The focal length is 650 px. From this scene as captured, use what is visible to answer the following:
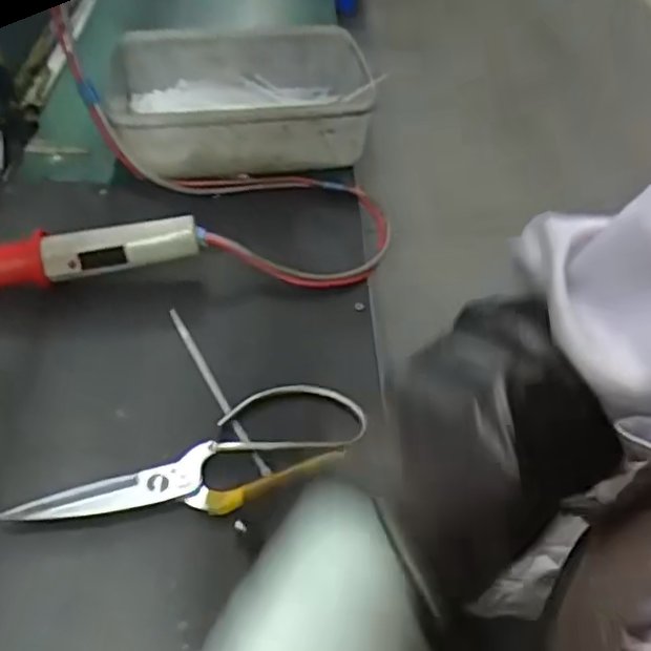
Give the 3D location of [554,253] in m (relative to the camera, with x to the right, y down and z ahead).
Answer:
(0.101, -0.032, 0.285)

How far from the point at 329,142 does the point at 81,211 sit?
0.21 metres

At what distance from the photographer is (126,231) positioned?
453mm

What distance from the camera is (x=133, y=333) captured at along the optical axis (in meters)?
0.44

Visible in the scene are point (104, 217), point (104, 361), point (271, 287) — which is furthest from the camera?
point (104, 217)

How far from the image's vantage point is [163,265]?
45.8 cm

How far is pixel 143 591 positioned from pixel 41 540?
0.06 metres

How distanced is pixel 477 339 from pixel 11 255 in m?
0.32

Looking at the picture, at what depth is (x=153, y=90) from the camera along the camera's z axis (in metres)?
0.63

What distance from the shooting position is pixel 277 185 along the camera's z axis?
554mm

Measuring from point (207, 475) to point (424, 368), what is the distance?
0.512 ft

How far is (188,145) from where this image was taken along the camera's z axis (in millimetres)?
540

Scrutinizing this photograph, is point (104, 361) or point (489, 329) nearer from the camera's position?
point (489, 329)

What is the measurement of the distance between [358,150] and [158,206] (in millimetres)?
182

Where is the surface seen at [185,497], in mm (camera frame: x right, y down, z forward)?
(-77, 94, 355)

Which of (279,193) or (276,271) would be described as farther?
(279,193)

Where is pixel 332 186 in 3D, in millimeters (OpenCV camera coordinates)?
(6, -119, 554)

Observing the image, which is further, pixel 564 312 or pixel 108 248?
pixel 108 248

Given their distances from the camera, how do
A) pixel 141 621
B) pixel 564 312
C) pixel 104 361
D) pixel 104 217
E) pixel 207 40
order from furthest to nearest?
pixel 207 40
pixel 104 217
pixel 104 361
pixel 141 621
pixel 564 312

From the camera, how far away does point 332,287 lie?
47.7 cm

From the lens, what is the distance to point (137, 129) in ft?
1.71

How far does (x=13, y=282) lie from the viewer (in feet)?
1.46

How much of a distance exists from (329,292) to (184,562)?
0.22 m
